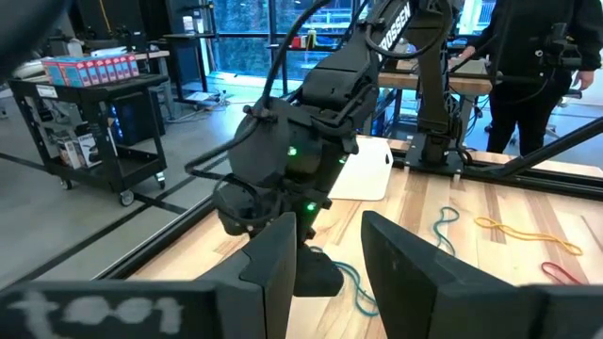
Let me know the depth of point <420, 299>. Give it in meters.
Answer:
Approximately 0.07 metres
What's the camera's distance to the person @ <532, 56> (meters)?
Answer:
Approximately 1.59 metres
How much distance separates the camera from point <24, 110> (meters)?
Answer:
Approximately 2.12 metres
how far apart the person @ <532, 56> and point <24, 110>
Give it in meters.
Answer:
Approximately 3.22 metres
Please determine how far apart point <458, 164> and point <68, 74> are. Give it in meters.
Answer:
Approximately 2.00 metres
